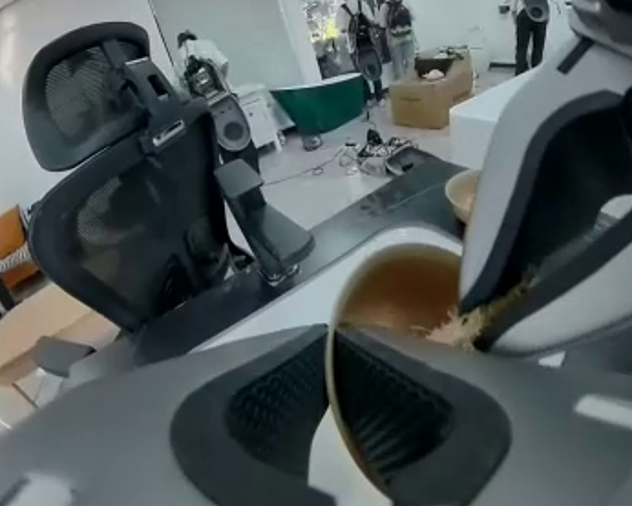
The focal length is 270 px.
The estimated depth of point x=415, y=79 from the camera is 2.25 m.
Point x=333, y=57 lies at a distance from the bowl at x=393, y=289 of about 3.94 m.
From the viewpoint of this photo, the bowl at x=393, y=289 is 0.15 m away.
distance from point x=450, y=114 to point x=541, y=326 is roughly 1.47 m
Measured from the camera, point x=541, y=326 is 0.07 m away.
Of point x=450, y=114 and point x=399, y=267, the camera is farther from point x=450, y=114.
